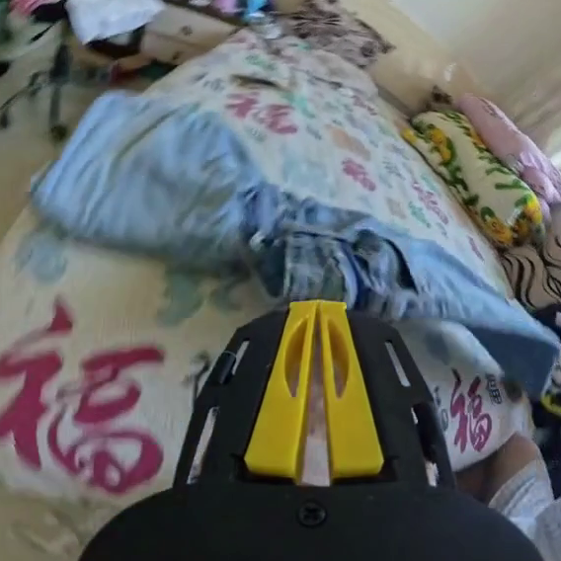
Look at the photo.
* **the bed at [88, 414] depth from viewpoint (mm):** 195
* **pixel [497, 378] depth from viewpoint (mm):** 523
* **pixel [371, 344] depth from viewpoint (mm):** 92
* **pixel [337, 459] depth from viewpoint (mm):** 59
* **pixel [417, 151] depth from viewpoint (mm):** 1224
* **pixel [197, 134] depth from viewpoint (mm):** 359
